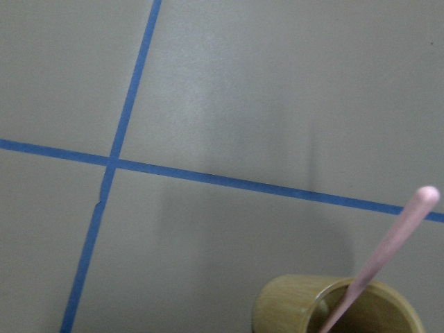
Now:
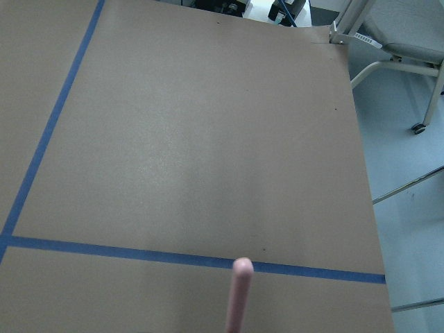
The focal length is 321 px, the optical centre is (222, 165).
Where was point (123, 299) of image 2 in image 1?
[221, 221]
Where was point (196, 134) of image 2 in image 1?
[284, 66]
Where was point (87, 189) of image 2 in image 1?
[181, 118]
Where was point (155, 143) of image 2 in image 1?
[243, 75]
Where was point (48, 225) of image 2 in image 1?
[149, 150]
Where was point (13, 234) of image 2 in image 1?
[120, 157]
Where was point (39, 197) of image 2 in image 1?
[138, 124]
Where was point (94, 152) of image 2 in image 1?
[185, 82]
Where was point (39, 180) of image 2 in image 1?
[137, 107]
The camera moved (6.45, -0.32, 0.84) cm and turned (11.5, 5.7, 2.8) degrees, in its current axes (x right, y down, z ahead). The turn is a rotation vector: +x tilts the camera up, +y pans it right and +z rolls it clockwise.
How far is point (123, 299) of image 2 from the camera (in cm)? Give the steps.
Match in image 1: (221, 221)
Lens distortion: small
Without the rotation = (221, 221) rotated by (-11.5, -5.7, -2.8) degrees = (192, 292)
Parallax in x = 192 − 123 = 69 px
Pixels from centre = 192 − 222 = -30 px
Depth = (focal length × move right − pixels from centre × move ahead) / parallax = (321 × 6.45 − (-30) × 0.84) / 69 = (2070.45 − (-25.2)) / 69 = 2095.65 / 69 = 30.4 cm
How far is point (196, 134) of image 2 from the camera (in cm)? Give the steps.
Match in image 1: (284, 66)
Lens distortion: small
Without the rotation = (284, 66) rotated by (-11.5, -5.7, -2.8) degrees = (246, 132)
Parallax in x = 246 − 196 = 50 px
Pixels from centre = 246 − 222 = 24 px
Depth = (focal length × move right − pixels from centre × move ahead) / parallax = (321 × 6.45 − 24 × 0.84) / 50 = (2070.45 − 20.16) / 50 = 2050.29 / 50 = 41.0 cm
